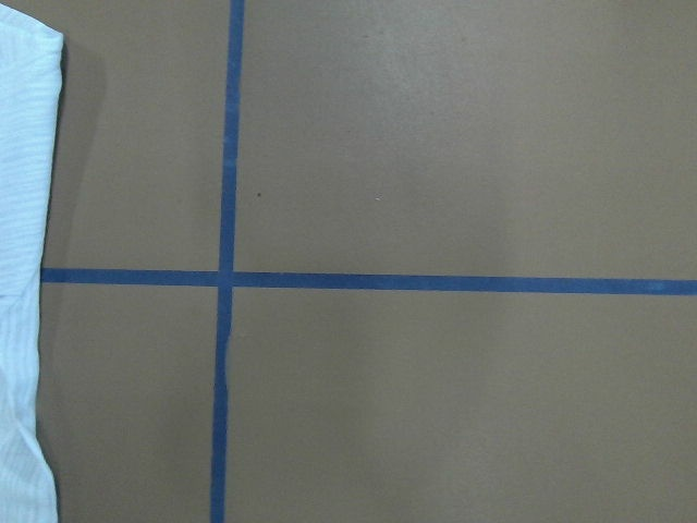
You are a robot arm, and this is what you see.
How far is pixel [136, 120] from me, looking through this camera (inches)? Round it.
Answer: 14 inches
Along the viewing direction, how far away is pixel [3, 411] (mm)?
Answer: 330 millimetres
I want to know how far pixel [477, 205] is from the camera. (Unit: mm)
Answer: 334 millimetres
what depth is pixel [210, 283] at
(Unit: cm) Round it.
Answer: 34 centimetres
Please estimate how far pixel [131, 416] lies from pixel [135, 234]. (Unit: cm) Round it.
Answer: 12 centimetres
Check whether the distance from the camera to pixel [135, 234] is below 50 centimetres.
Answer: yes
